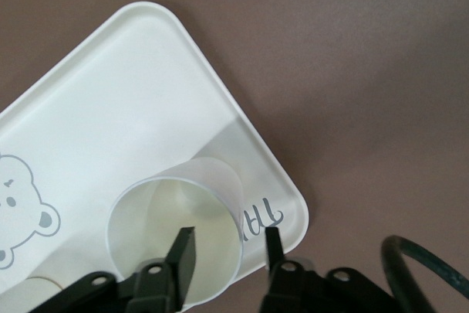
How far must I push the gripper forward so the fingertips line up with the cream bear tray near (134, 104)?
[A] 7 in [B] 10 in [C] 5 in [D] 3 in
D
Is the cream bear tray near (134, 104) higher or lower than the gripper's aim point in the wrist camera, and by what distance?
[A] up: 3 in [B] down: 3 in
A
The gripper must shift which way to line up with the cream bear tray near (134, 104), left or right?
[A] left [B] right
A
